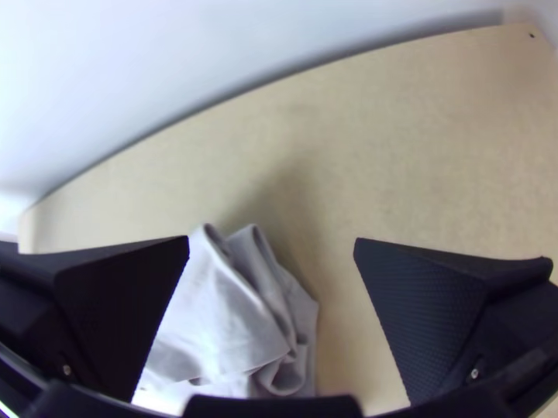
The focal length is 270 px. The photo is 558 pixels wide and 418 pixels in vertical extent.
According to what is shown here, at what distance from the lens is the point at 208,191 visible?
0.255 meters

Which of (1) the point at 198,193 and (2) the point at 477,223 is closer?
(2) the point at 477,223

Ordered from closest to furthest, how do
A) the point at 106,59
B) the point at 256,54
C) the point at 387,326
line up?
the point at 387,326, the point at 106,59, the point at 256,54

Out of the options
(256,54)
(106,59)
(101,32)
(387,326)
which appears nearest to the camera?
(387,326)

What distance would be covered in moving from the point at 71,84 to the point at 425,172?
0.360 metres

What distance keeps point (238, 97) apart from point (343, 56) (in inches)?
5.38

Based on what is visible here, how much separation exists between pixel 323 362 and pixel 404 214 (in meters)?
0.140

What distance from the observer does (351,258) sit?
0.202 meters

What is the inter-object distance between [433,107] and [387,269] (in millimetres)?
173

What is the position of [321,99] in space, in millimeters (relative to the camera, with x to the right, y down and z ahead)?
(39, -98, 223)

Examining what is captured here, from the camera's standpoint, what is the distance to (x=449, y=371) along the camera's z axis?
0.163 ft

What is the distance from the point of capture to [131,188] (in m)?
0.301

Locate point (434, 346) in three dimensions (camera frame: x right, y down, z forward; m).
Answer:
(0.043, 0.040, 0.058)

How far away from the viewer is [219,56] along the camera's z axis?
0.239 meters

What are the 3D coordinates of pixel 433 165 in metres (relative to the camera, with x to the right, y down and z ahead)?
(0.123, -0.031, 0.184)

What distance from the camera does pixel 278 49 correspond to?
0.811ft

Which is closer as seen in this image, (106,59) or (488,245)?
(488,245)

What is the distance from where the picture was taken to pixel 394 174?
7.67 inches

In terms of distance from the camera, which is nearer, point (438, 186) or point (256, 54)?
point (438, 186)

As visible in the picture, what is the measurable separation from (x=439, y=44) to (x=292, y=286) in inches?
10.19

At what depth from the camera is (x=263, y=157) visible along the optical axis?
23.8 centimetres

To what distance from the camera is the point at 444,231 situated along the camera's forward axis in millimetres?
177

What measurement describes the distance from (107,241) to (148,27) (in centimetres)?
27.7
